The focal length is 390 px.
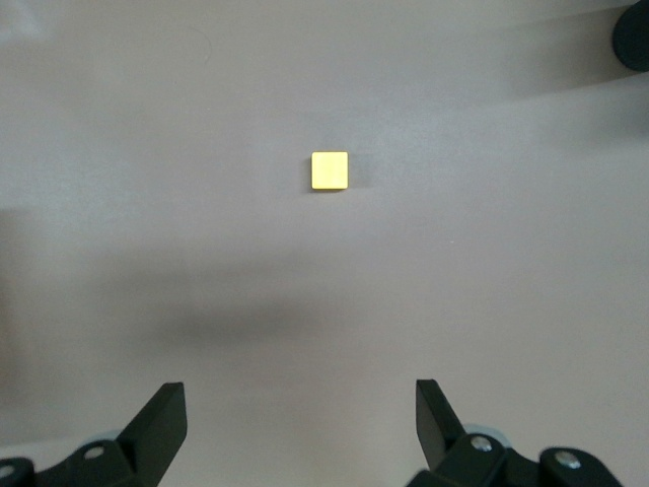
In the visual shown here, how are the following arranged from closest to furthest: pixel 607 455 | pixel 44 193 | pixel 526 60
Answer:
pixel 526 60
pixel 44 193
pixel 607 455

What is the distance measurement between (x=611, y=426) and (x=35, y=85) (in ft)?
3.42

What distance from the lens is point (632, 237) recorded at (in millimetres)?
590

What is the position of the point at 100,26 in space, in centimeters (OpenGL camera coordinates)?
(-32.8, 31.7, -56.4)

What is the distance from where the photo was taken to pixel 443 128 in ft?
1.89

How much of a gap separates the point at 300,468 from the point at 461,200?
0.51 m

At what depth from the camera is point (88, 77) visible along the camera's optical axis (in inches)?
22.62

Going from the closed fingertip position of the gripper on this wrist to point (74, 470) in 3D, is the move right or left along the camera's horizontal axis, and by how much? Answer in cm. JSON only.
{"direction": "left", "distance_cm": 5.3}

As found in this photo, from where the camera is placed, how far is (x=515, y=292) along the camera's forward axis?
60.5 centimetres

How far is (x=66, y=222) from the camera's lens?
0.60 m

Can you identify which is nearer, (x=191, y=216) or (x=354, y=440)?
(x=191, y=216)

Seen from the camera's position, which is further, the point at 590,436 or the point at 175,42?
the point at 590,436

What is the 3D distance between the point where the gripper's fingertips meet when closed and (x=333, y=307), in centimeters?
45.3

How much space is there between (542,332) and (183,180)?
23.79 inches

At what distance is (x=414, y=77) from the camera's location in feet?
1.86

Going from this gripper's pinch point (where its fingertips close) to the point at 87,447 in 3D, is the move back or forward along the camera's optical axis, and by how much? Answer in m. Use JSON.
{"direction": "back", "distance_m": 0.061}

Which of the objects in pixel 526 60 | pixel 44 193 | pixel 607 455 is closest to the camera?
pixel 526 60

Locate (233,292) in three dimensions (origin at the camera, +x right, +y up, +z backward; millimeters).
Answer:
(-146, -75, -615)

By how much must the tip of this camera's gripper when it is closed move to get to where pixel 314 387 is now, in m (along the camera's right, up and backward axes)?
(-0.009, -0.170, -0.469)

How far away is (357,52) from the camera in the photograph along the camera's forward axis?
0.56 metres

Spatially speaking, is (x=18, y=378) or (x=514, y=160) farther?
(x=18, y=378)

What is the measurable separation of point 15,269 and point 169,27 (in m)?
0.45

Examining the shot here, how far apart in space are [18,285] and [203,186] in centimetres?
34.3

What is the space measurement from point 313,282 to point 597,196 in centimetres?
44.7

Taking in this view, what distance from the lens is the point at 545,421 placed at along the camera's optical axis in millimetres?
633

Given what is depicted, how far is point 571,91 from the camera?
1.850ft

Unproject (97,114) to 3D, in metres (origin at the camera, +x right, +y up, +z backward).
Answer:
(-0.343, 0.196, -0.581)
